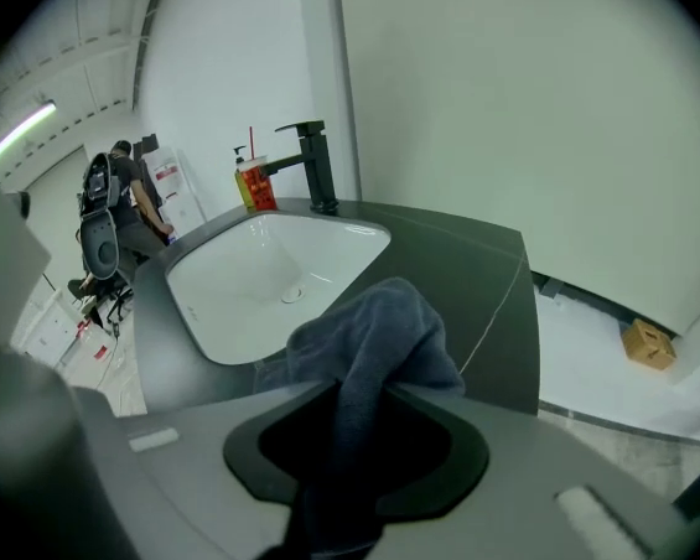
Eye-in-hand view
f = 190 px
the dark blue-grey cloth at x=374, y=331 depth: 103 millimeters
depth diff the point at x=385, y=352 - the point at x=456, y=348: -27 millimeters
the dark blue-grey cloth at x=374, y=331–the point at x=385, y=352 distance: 14 millimeters
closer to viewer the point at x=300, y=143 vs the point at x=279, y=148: the point at x=300, y=143
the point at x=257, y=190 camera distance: 458 millimeters
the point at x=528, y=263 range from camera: 181 millimeters
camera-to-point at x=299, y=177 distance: 591 millimeters
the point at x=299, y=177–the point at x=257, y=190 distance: 186 millimeters
